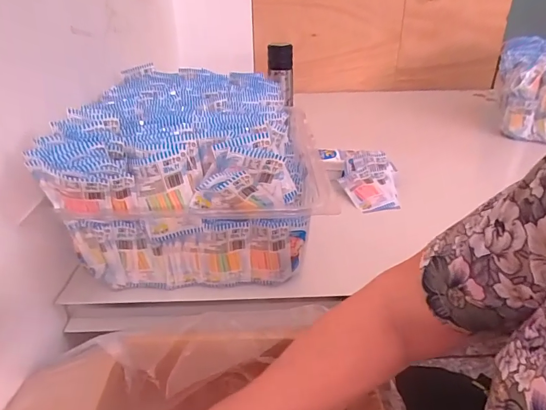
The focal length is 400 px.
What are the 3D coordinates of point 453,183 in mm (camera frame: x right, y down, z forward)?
(490, -57, 1080)

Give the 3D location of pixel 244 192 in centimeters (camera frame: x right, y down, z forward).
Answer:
(-3.1, -1.4, 42.9)

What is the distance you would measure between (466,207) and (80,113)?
973 millimetres

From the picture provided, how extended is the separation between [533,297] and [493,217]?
0.180ft

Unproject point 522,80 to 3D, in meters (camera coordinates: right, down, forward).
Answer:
(0.587, -0.293, 0.935)

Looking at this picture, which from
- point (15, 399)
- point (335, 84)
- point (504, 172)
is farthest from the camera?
point (335, 84)

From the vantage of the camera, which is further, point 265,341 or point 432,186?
point 432,186

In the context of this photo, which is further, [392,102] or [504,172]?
[392,102]

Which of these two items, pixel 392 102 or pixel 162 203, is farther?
pixel 392 102

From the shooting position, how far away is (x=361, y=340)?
1.036 ft

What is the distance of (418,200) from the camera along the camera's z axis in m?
1.094

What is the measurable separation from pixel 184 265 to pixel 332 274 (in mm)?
665

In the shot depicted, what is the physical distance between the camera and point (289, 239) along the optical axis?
47.9 centimetres

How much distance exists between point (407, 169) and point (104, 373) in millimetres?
989

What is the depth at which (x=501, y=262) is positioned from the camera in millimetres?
254

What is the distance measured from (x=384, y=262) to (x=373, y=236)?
3.06 inches

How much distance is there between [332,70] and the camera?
5.089ft

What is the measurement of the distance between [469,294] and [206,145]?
315 mm

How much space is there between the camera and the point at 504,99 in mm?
1005

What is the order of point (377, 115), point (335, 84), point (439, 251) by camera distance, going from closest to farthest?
point (439, 251) < point (377, 115) < point (335, 84)

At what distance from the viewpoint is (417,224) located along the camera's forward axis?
3.545ft

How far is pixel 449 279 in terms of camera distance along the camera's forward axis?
28.3cm

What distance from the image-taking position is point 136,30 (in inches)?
49.49
